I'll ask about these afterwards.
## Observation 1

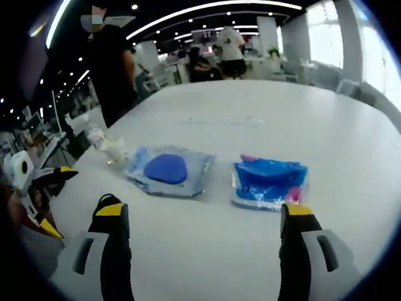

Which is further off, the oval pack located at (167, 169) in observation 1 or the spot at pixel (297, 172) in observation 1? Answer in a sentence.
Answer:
The oval pack located at (167, 169) in observation 1 is the farther one.
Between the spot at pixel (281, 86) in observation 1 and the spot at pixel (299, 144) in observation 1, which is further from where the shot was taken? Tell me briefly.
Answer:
Probably the spot at pixel (281, 86) in observation 1.
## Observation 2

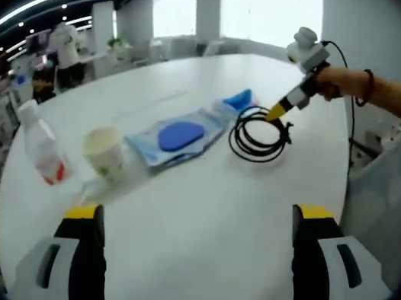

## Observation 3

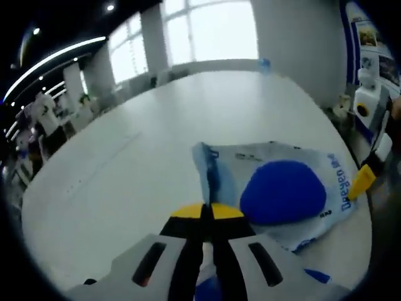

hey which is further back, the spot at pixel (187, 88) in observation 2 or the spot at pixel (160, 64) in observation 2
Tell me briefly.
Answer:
Farther: the spot at pixel (160, 64) in observation 2
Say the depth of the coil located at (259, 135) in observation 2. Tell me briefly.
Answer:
Roughly 36.3 centimetres.
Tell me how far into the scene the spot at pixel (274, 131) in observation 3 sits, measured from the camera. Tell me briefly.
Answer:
Approximately 27.8 centimetres.
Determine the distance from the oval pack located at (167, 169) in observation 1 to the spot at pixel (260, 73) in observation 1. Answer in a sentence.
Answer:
My estimate is 297.9 centimetres.
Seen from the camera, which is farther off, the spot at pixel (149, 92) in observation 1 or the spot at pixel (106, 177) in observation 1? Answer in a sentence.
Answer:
The spot at pixel (149, 92) in observation 1 lies farther out.
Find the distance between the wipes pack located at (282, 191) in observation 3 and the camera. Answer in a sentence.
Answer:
Its depth is about 11.1 centimetres.
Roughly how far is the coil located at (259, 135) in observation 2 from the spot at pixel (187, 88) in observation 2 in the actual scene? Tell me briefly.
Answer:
Just about 35.5 centimetres.
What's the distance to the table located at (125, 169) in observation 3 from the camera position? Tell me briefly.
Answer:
Roughly 23.2 centimetres.
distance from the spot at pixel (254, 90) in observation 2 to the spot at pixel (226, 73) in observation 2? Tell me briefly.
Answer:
Roughly 27.0 centimetres.
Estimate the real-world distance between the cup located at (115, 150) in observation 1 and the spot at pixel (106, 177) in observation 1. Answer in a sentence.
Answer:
They're about 10.3 centimetres apart.
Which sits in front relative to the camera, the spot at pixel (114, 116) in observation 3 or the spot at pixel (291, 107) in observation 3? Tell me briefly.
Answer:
The spot at pixel (291, 107) in observation 3, I think.
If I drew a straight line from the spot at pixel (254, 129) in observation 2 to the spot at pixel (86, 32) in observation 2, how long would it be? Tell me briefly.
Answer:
Straight line: 627.2 centimetres.
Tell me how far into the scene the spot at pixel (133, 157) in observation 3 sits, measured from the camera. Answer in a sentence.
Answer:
It's 26.1 centimetres away.
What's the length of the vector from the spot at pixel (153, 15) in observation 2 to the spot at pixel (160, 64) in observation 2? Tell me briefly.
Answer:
Straight line: 396.5 centimetres.
